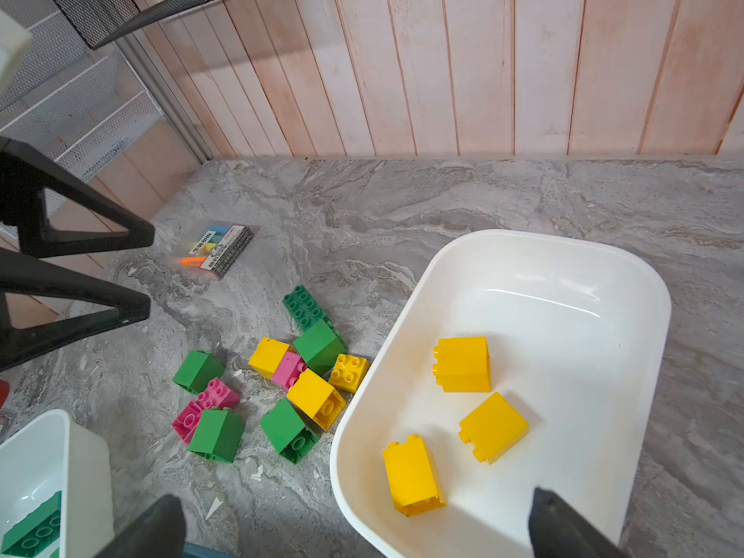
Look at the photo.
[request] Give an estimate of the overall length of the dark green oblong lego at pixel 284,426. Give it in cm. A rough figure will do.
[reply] 5
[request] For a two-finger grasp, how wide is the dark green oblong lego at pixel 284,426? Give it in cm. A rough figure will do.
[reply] 3
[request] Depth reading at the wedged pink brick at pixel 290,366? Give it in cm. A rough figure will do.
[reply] 35
